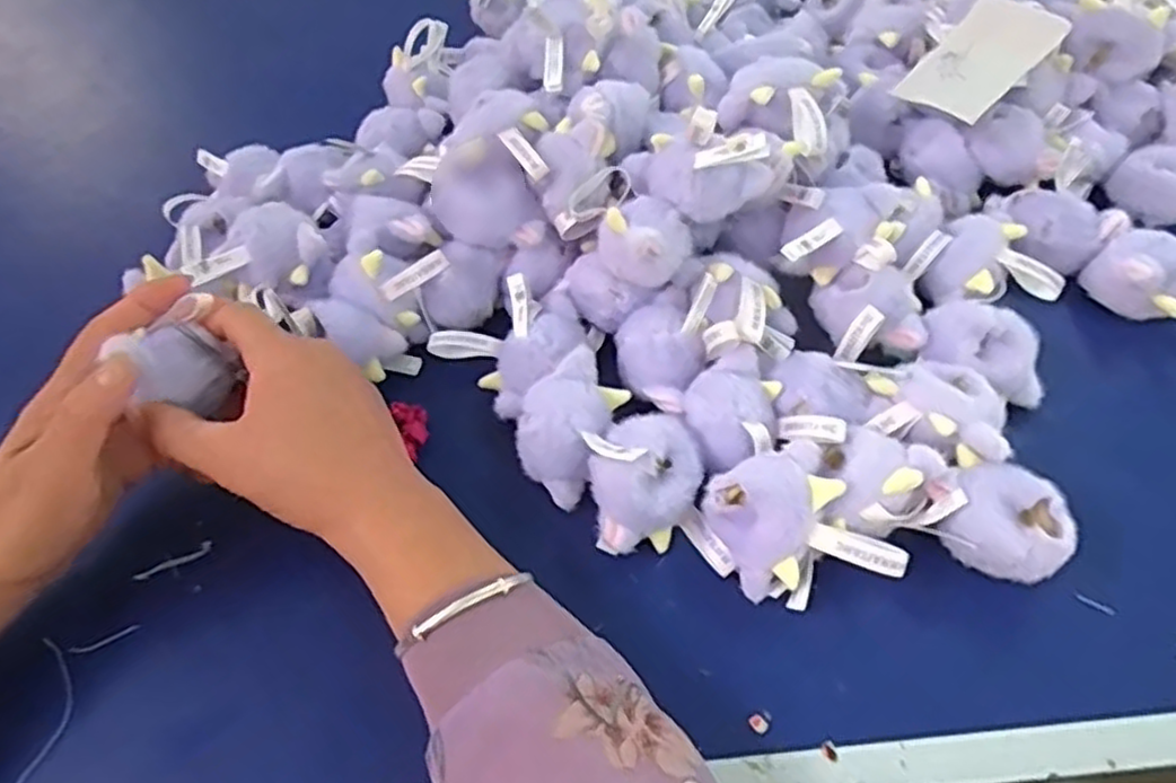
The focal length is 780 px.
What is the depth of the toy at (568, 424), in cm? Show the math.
Edges: (594, 351), (532, 481)
True span ≈ 7.6 cm
Span in pixels = sqrt((594 - 532)^2 + (481 - 351)^2) = 144 px
Depth = focal length * true span / span in pixels = 780 * 7.6 / 144 = 41.2 cm
